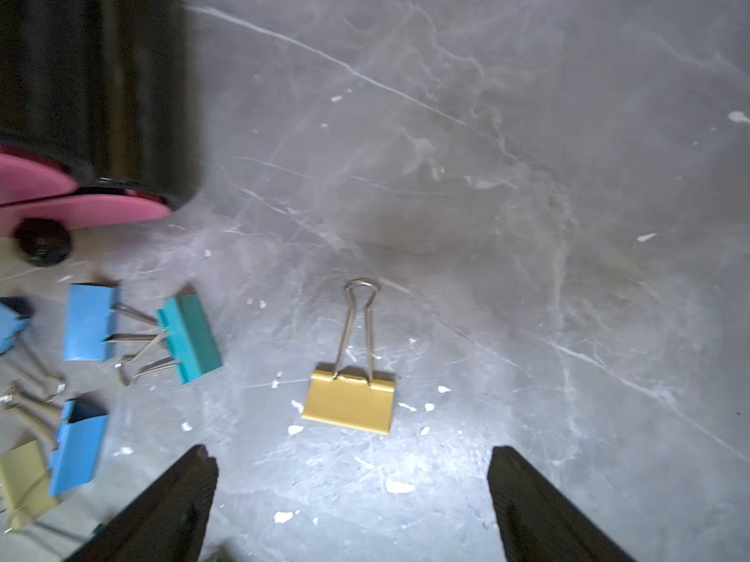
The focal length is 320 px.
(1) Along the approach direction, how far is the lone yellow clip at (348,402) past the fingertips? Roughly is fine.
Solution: It's 7 cm.
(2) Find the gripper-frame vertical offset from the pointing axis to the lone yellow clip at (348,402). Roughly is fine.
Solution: Shift 5 cm down.
